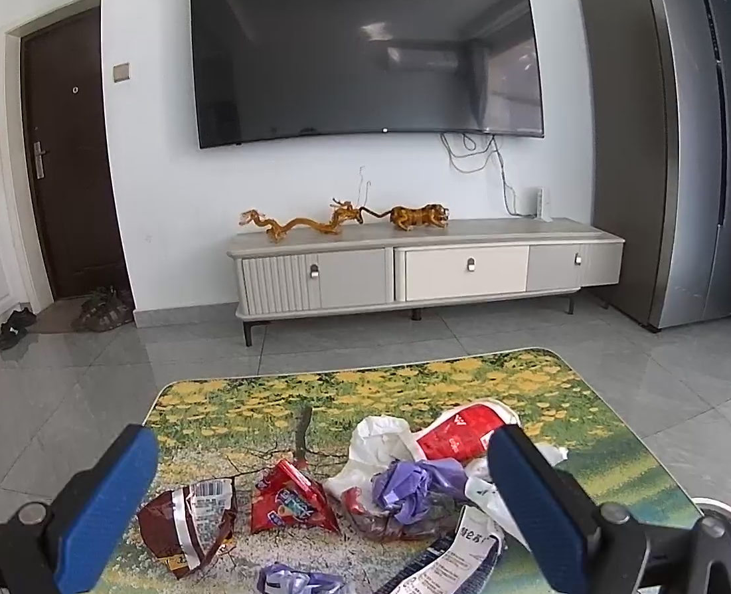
the depth at the red triangular wrapper @ (292, 499)? Reply in plain English.
About 0.32 meters.
Can you tell if the brown wrapper @ (189, 533) is closer to the camera than the TV cabinet @ (421, 267)?
Yep.
Check which of the low table @ (588, 399) and the wall TV @ (368, 48) is farther from the camera. Reply in plain English.
the wall TV
